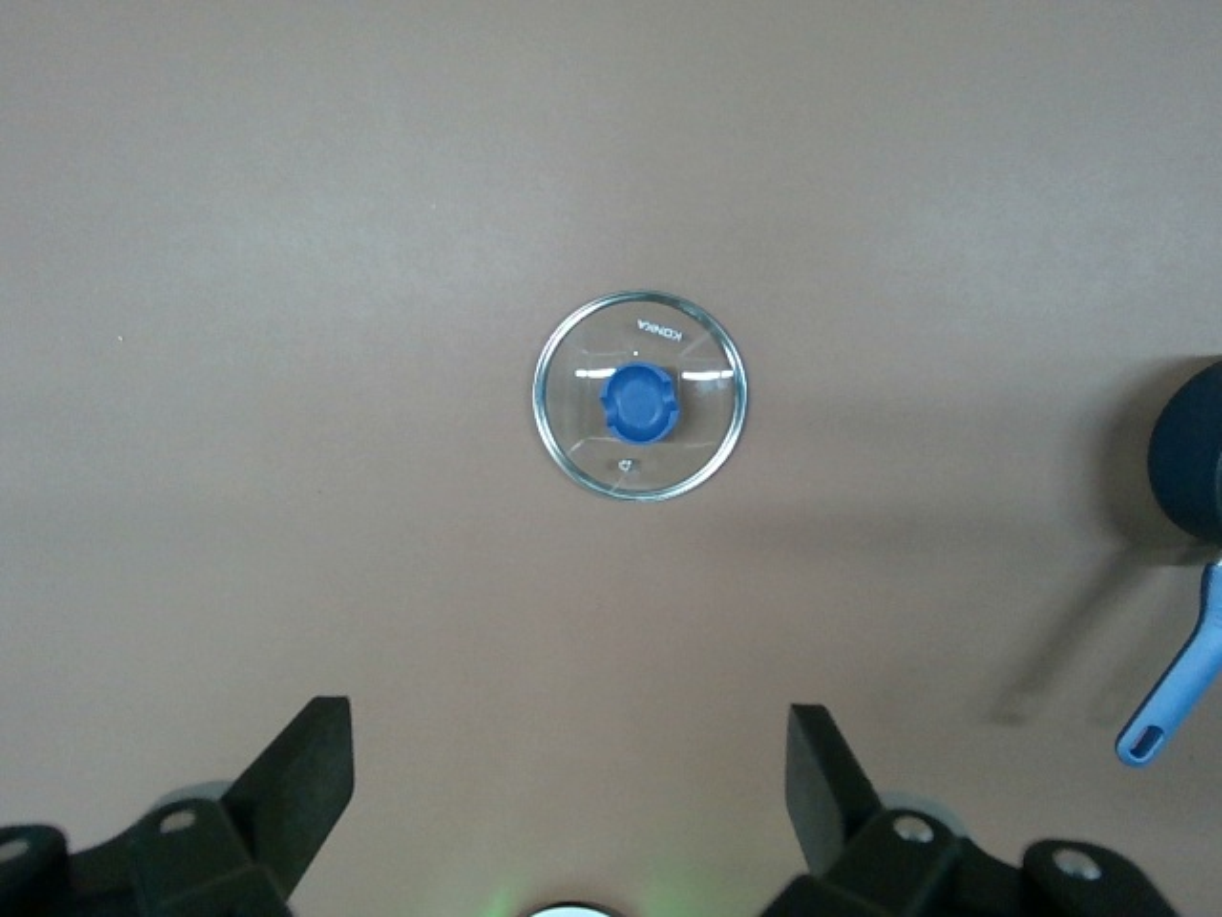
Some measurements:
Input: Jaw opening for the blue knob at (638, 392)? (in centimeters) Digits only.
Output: 5.3
